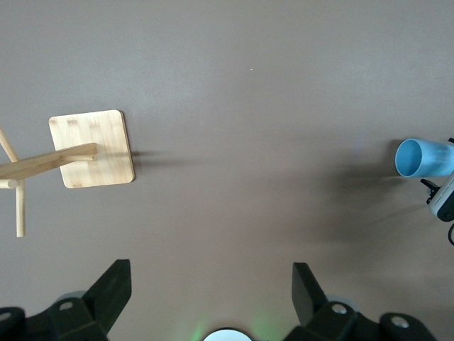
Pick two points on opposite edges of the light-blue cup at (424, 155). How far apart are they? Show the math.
Actual size ≈ 7.1 cm
Opposite edges: (424, 140), (424, 176)
Apparent size = 176 - 140 = 36 px
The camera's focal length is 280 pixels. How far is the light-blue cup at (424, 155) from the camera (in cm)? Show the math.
Distance = focal length × actual size / apparent size = 280 × 7.1 / 36 = 55.2 cm
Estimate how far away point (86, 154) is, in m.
0.545
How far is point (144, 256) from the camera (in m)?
0.666
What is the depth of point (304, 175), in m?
0.611
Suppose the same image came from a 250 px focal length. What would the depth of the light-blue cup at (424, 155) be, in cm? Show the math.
Distance = focal length × actual size / apparent size = 250 × 7.1 / 36 = 49.3 cm
